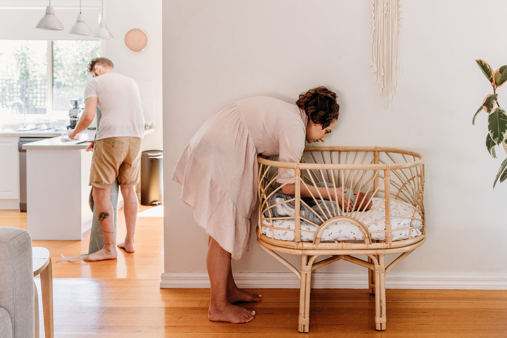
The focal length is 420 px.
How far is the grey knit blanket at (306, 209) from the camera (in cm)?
183.0
